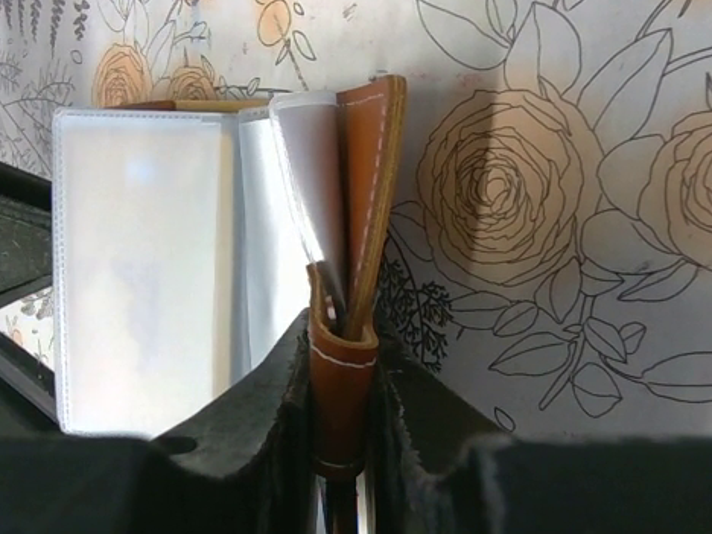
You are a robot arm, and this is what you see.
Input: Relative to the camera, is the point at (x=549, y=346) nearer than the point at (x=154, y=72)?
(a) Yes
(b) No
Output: (a) Yes
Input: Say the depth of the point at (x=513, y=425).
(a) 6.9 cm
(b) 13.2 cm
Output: (b) 13.2 cm
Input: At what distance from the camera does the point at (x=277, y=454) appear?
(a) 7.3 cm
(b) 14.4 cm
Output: (a) 7.3 cm
